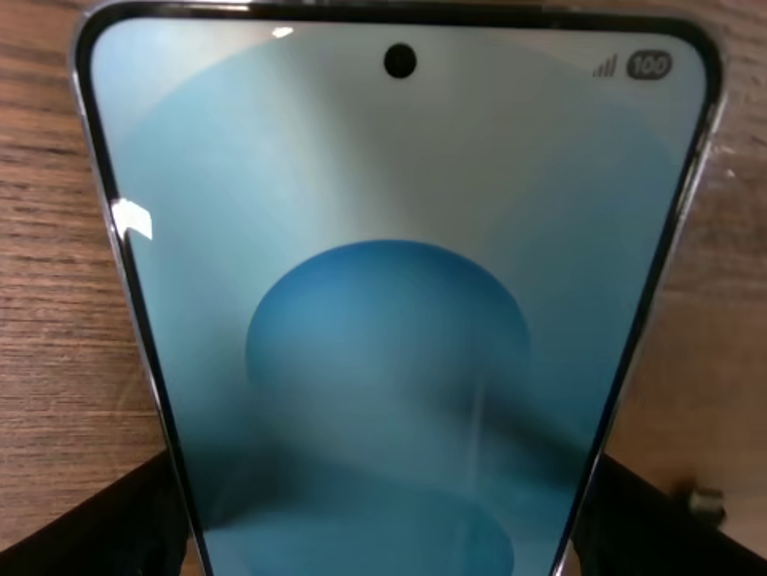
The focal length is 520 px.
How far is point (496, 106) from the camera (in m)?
0.063
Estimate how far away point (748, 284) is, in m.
0.104
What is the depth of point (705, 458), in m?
0.135
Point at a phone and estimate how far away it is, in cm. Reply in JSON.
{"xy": [397, 173], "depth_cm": 6.6}
